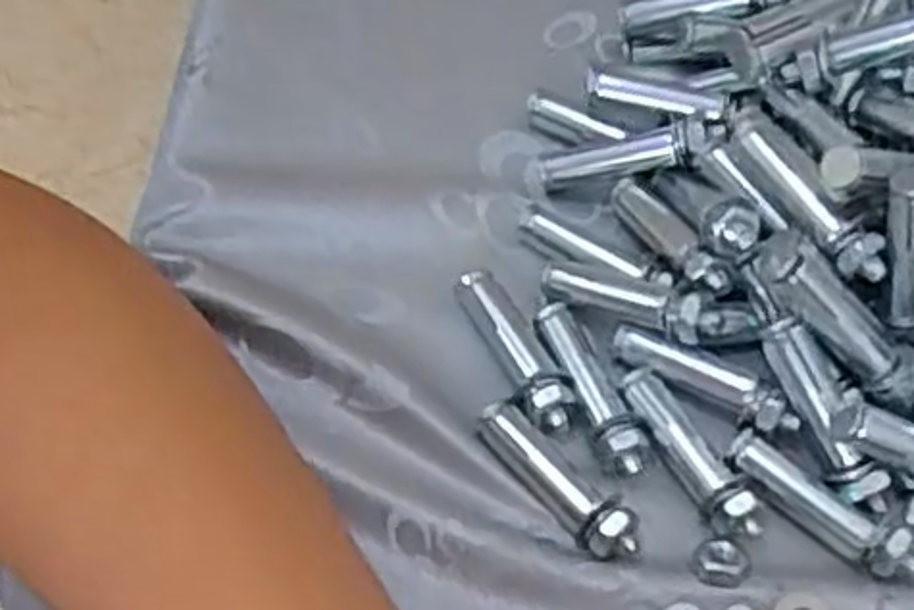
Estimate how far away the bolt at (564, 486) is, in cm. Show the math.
Endpoints: (479, 417), (635, 555)
Real size ~ 5.5 cm
Size in pixels = sqrt((635 - 479)**2 + (555 - 417)**2) = 208 px
Focal length ~ 1200 px
Depth = focal length * real size / size in pixels = 1200 * 5.5 / 208 = 31.7 cm
